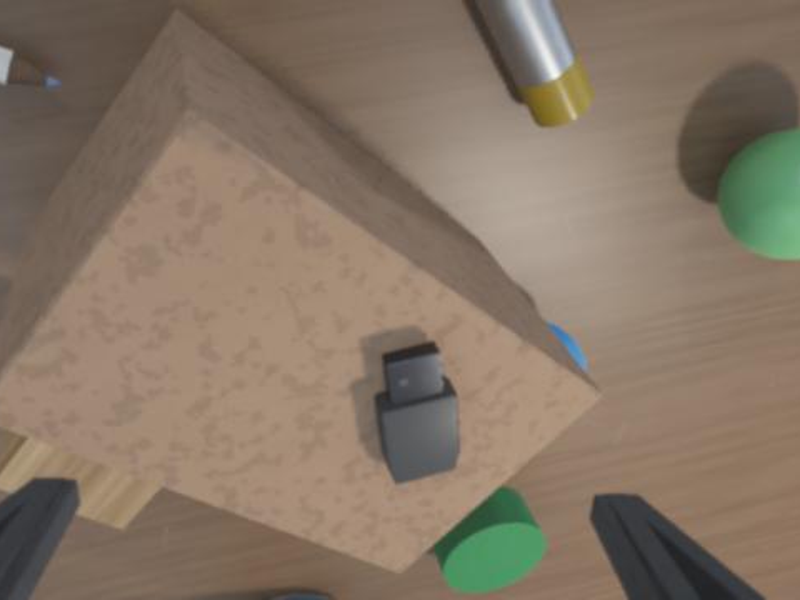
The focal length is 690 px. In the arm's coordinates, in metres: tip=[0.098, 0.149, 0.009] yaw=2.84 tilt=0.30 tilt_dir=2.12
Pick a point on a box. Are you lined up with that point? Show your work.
Box: at (264, 315)
Spot straight below the gripper: (289, 332)
Error right in the picture ≈ -0.005 m
Error up in the picture ≈ 0.005 m
Picture right, in the arm's axes = (cos(yaw), sin(yaw)) = (cos(2.84), sin(2.84)) = (-0.955, 0.297)
Picture up, in the arm's axes = (-sin(yaw), cos(yaw)) = (-0.297, -0.955)
Move = error right × picture right + error up × picture up = -0.005 × (-0.955, 0.297) + 0.005 × (-0.297, -0.955) = (0.003, -0.006) m
Target = tip + move = (0.098, 0.149) + (0.003, -0.006) = (0.101, 0.143) m
Distance to move = √(0.003² + (-0.006)²) = 0.007 m
Lined up (within 0.02 m)? 0.007 < 0.02, so yes
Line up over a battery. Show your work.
Battery: at (539, 59)
Spot straight below the gripper: (289, 332)
Error right in the picture ≈ 0.080 m
Error up in the picture ≈ 0.035 m
Picture right, in the arm's axes = (cos(yaw), sin(yaw)) = (cos(2.84), sin(2.84)) = (-0.955, 0.297)
Picture up, in the arm's axes = (-sin(yaw), cos(yaw)) = (-0.297, -0.955)
Move = error right × picture right + error up × picture up = 0.080 × (-0.955, 0.297) + 0.035 × (-0.297, -0.955) = (-0.087, -0.010) m
Target = tip + move = (0.098, 0.149) + (-0.087, -0.010) = (0.011, 0.139) m
Distance to move = √((-0.087)² + (-0.010)²) = 0.088 m
Already lined up (within 0.02 m)? 0.088 ≥ 0.02, so no
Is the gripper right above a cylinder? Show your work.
Cylinder: at (490, 544)
Spot straight below the gripper: (289, 332)
Error right in the picture ≈ 0.097 m
Error up in the picture ≈ -0.173 m
Picture right, in the arm's axes = (cos(yaw), sin(yaw)) = (cos(2.84), sin(2.84)) = (-0.955, 0.297)
Picture up, in the arm's axes = (-sin(yaw), cos(yaw)) = (-0.297, -0.955)
Move = error right × picture right + error up × picture up = 0.097 × (-0.955, 0.297) + (-0.173) × (-0.297, -0.955) = (-0.041, 0.194) m
Target = tip + move = (0.098, 0.149) + (-0.041, 0.194) = (0.057, 0.343) m
Distance to move = √((-0.041)² + 0.194²) = 0.198 m
Lined up (within 0.02 m)? 0.198 ≥ 0.02, so no
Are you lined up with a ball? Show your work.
Ball: at (792, 194)
Spot straight below the gripper: (289, 332)
Error right in the picture ≈ 0.163 m
Error up in the picture ≈ -0.004 m
Picture right, in the arm's axes = (cos(yaw), sin(yaw)) = (cos(2.84), sin(2.84)) = (-0.955, 0.297)
Picture up, in the arm's axes = (-sin(yaw), cos(yaw)) = (-0.297, -0.955)
Move = error right × picture right + error up × picture up = 0.163 × (-0.955, 0.297) + (-0.004) × (-0.297, -0.955) = (-0.154, 0.052) m
Target = tip + move = (0.098, 0.149) + (-0.154, 0.052) = (-0.056, 0.201) m
Distance to move = √((-0.154)² + 0.052²) = 0.163 m
Lined up (within 0.02 m)? 0.163 ≥ 0.02, so no
